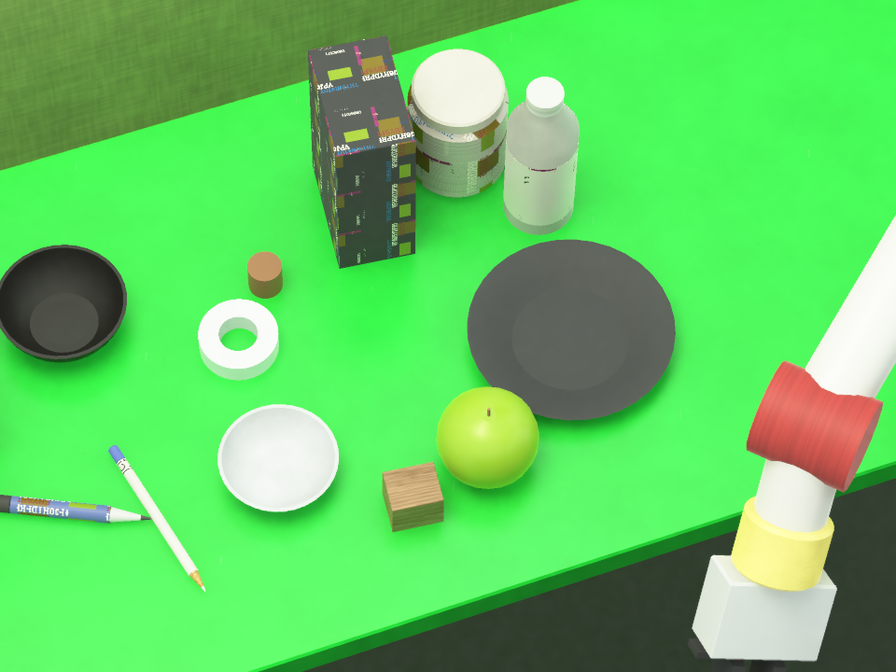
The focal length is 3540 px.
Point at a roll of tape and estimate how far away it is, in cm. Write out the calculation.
Location: (245, 358)
Opposite edges: (199, 339), (278, 339)
Apparent size = 278 - 199 = 79 px
Actual size ≈ 6.4 cm
Depth = focal length · actual size / apparent size = 3540 · 6.4 / 79 = 286.8 cm
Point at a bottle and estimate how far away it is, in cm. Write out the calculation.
Location: (540, 160)
Opposite edges: (506, 153), (576, 158)
Apparent size = √((576 - 506)² + (158 - 153)²) = 70 px
Actual size ≈ 5.7 cm
Depth = focal length · actual size / apparent size = 3540 · 5.7 / 70 = 288.3 cm
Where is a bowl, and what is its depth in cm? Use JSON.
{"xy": [62, 302], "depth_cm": 288.4}
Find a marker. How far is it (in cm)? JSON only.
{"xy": [65, 510], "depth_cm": 278.0}
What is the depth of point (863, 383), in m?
2.430
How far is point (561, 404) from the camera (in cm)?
283.2
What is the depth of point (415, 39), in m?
3.365
